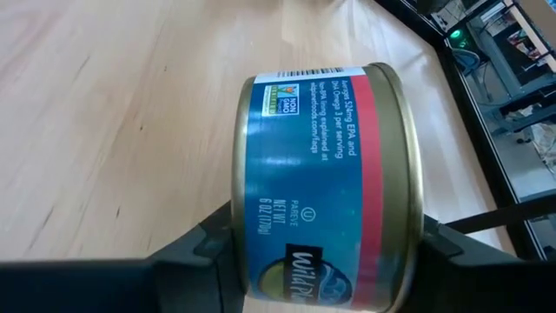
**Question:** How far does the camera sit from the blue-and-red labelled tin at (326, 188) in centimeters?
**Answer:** 7.4 cm

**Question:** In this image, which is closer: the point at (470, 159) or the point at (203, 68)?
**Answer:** the point at (203, 68)

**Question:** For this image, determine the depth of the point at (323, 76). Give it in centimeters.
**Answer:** 9.1 cm

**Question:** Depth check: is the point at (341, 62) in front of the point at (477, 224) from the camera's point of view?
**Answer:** no

